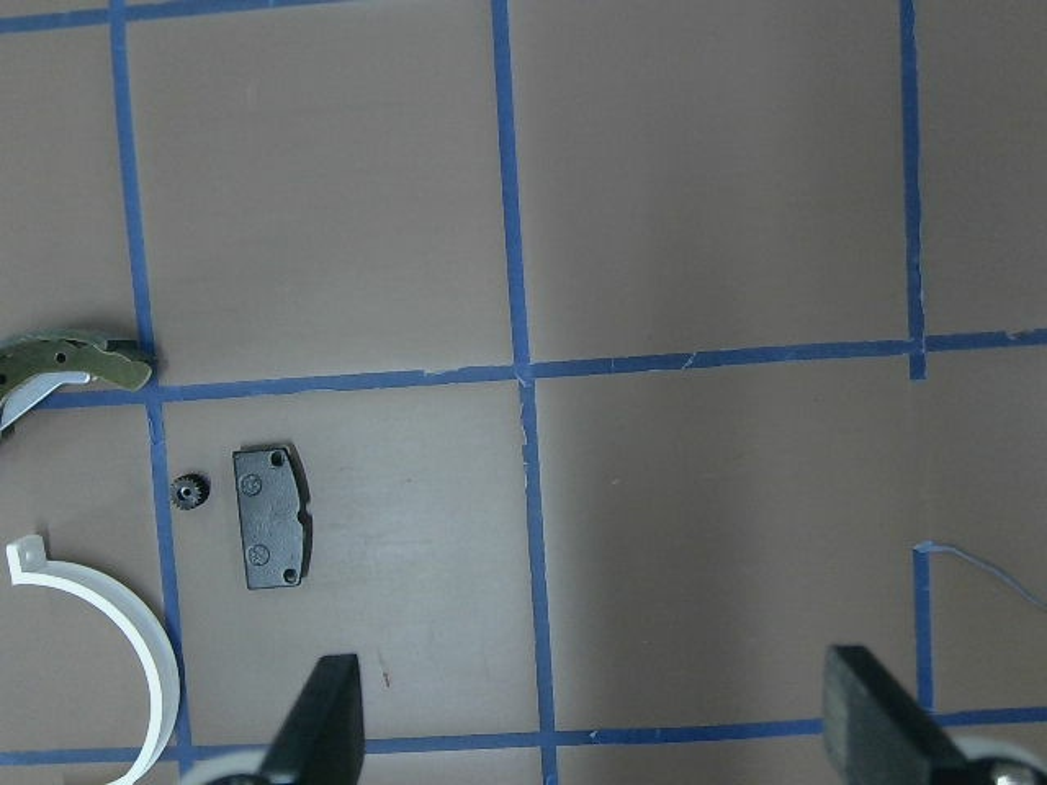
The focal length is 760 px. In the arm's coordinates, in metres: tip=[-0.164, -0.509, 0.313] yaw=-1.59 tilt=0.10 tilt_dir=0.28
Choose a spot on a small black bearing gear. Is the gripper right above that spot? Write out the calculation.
Small black bearing gear: at (190, 489)
Where the gripper would land: (567, 476)
Offset right in the image: about -0.239 m
Offset up in the image: about -0.003 m
Image right, in the arm's axes = (cos(yaw), sin(yaw)) = (cos(-1.59), sin(-1.59)) = (-0.019, -1.000)
Image up, in the arm's axes = (-sin(yaw), cos(yaw)) = (1.000, -0.019)
Move = offset right * image right + offset up * image up = -0.239 * (-0.019, -1.000) + (-0.003) * (1.000, -0.019) = (0.002, 0.239) m
Target = tip + move = (-0.164, -0.509) + (0.002, 0.239) = (-0.162, -0.270) m
Length of the move = sqrt(0.002^2 + 0.239^2) = 0.239 m
Lined up (within 0.02 m)? 0.239 >= 0.02, so no
